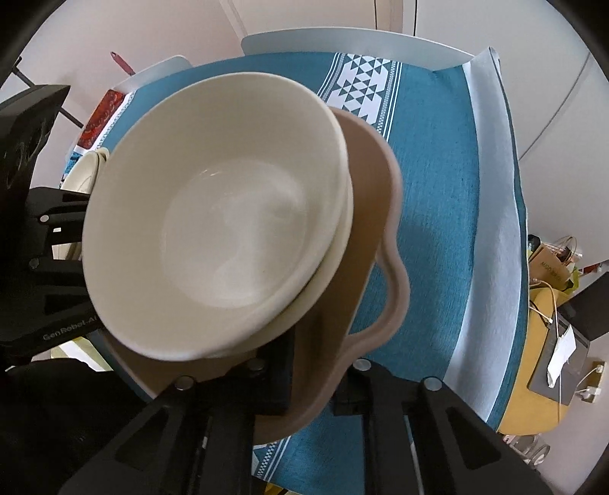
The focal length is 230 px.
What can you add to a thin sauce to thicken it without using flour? Cornstarch mixed with water
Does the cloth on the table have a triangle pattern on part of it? Yes, a strip of the cloth is decorated with triangles.
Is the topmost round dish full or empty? The topmost dish is empty.
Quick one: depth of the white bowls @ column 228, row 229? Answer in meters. 0.102 m.
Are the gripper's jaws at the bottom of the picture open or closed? Partly open
